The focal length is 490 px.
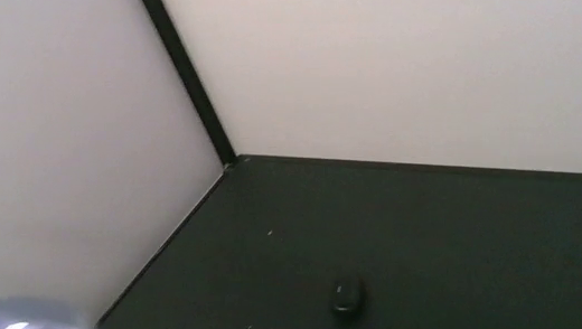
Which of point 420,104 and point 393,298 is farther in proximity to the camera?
point 420,104

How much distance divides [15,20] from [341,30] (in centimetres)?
49.4

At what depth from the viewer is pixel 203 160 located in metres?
1.028

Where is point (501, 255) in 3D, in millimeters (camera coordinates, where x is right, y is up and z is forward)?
(258, -114, 644)

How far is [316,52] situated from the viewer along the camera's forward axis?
0.786 m

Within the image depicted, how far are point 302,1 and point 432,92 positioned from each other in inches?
9.15

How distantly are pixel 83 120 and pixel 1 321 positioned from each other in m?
0.660

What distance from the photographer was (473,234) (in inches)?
26.89

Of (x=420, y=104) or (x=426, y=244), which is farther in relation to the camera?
(x=420, y=104)

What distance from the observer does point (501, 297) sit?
0.596 meters

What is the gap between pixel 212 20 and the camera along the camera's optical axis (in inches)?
33.33

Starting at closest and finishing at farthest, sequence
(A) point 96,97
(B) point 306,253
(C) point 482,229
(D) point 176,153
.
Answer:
(C) point 482,229
(B) point 306,253
(A) point 96,97
(D) point 176,153

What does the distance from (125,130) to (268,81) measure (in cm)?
27.5

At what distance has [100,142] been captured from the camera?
32.10 inches

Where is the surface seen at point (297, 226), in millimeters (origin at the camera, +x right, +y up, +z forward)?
(7, -102, 804)

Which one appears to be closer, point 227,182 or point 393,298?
point 393,298

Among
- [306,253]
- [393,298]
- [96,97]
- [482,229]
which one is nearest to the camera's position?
[393,298]

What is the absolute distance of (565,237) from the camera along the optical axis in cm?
63.8

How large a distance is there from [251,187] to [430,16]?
440mm

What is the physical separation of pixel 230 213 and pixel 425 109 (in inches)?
14.93

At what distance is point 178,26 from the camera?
0.893m

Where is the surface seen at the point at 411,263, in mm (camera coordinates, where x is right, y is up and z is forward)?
(157, -132, 674)

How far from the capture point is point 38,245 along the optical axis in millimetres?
726
